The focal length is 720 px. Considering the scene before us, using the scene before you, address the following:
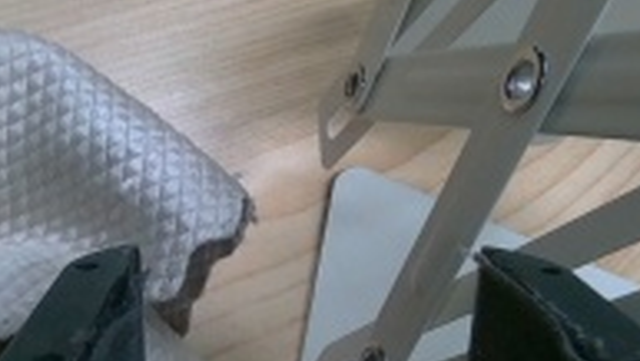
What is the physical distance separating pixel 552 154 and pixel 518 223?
36 mm

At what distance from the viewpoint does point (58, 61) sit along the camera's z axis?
5.02 inches

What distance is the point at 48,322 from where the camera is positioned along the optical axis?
0.077 meters

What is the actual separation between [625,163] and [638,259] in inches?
1.53

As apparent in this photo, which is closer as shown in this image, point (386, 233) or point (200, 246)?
point (200, 246)

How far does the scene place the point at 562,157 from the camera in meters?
0.267

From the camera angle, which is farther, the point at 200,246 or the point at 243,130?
the point at 243,130

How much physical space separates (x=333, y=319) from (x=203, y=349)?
0.039 meters

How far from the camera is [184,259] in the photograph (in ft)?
0.404

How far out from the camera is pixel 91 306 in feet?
0.268

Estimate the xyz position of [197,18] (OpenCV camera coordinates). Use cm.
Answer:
(-3.7, -4.8, 21.7)

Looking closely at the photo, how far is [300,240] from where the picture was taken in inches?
7.93

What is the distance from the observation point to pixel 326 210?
0.210 meters

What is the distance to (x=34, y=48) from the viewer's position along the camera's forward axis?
0.126m

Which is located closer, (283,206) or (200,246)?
(200,246)

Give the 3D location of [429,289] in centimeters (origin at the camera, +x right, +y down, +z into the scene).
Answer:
(1.8, 1.8, 12.2)

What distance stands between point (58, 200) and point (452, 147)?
0.502 feet

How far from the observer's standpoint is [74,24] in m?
0.196

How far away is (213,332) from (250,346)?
10 mm

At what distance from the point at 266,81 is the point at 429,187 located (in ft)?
0.199

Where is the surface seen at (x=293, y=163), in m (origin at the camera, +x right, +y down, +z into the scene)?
(-0.008, -0.004, 0.211)
